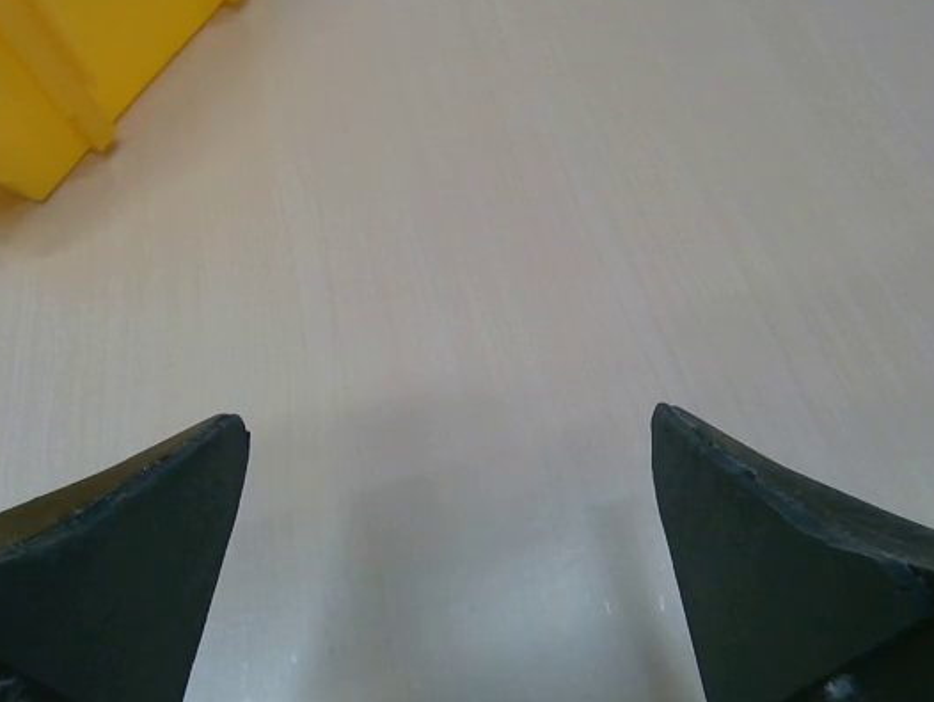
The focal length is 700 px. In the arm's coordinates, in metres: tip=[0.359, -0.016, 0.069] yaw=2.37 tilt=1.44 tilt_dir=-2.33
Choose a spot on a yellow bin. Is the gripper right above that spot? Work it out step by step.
Yellow bin: at (43, 13)
Where the gripper would land: (468, 506)
Error right in the image ≈ -0.131 m
Error up in the image ≈ 0.146 m
Image right, in the arm's axes = (cos(yaw), sin(yaw)) = (cos(2.37), sin(2.37)) = (-0.717, 0.697)
Image up, in the arm's axes = (-sin(yaw), cos(yaw)) = (-0.697, -0.717)
Move = error right · image right + error up · image up = -0.131 · (-0.717, 0.697) + 0.146 · (-0.697, -0.717) = (-0.008, -0.196) m
Goal = tip + move = (0.359, -0.016) + (-0.008, -0.196) = (0.351, -0.212) m
Distance to move = √((-0.008)² + (-0.196)²) = 0.196 m
Lined up (within 0.02 m)? 0.196 ≥ 0.02, so no
